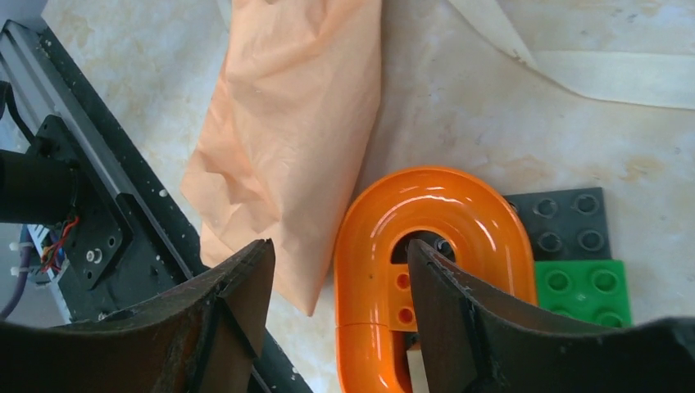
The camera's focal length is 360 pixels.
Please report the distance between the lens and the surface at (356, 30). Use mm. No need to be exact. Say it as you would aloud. one hundred seventy-two millimetres
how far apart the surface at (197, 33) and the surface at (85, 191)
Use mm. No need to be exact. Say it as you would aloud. one hundred eighty millimetres
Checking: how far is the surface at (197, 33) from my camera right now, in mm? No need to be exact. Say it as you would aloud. three hundred three millimetres
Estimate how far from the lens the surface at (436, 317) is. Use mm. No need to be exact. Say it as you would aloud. one hundred four millimetres
